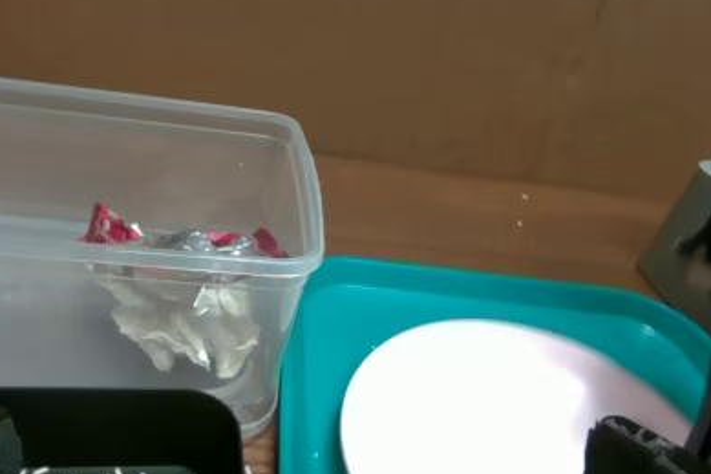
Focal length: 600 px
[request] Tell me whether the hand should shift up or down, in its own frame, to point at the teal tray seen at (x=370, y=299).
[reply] Down.
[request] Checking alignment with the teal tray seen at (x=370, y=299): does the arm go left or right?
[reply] Right.
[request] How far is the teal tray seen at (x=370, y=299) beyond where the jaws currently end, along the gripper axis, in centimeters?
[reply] 28.0 centimeters.
